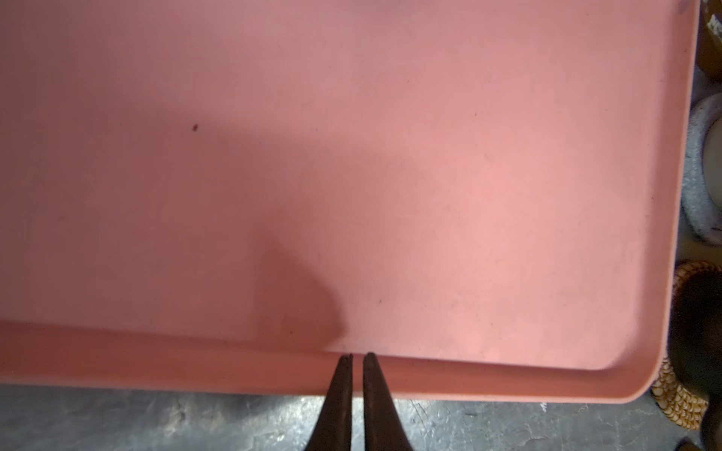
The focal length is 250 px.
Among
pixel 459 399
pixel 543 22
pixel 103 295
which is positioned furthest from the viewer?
pixel 543 22

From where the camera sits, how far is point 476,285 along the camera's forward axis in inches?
4.94

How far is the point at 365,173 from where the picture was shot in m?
0.11

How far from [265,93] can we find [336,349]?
0.338ft

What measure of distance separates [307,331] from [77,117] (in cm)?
10.8

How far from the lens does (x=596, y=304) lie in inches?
5.76

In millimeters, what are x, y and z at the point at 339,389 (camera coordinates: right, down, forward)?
(-5, 46, 75)

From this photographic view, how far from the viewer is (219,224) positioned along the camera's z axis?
9.7 centimetres

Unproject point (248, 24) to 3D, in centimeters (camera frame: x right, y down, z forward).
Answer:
(-4.3, -7.2, 9.9)

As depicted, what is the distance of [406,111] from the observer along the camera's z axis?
0.378 feet

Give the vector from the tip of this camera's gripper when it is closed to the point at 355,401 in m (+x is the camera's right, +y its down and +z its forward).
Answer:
(0.000, 0.023, 0.020)

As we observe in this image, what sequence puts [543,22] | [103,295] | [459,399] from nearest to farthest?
1. [103,295]
2. [459,399]
3. [543,22]

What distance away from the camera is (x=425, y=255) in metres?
0.12

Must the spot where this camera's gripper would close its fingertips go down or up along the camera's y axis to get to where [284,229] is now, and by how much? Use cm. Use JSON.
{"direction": "up", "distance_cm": 4.8}

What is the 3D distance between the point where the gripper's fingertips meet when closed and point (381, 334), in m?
0.02

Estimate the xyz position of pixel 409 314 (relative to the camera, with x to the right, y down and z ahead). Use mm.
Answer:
(24, 39, 118)

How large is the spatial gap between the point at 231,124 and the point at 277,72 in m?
0.03

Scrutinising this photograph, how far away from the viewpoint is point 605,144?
0.15 meters

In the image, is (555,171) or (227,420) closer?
(227,420)

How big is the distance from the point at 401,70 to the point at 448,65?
25 millimetres

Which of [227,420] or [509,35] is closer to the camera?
[227,420]

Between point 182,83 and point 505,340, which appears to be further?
point 505,340

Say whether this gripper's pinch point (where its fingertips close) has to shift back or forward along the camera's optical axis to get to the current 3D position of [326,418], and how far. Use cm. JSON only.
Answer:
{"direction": "back", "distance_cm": 2.9}

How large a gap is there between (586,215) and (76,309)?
0.767ft

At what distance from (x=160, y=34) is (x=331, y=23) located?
6.4 centimetres

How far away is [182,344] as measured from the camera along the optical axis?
94 millimetres

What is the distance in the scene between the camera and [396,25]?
0.11 m
